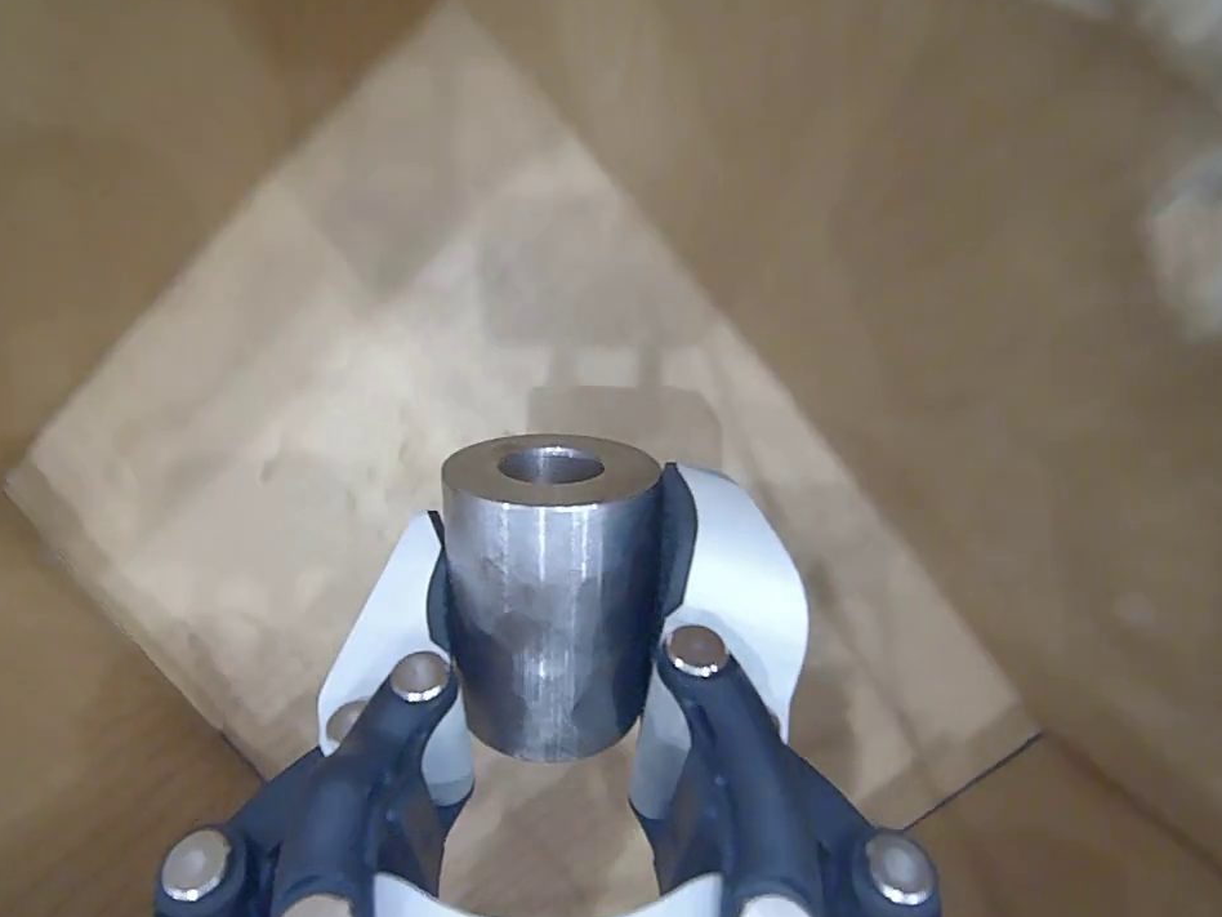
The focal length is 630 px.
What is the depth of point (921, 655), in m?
0.185
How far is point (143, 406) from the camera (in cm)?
19.4
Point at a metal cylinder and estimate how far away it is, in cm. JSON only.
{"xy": [551, 524], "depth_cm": 9.3}
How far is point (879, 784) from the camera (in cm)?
19.4
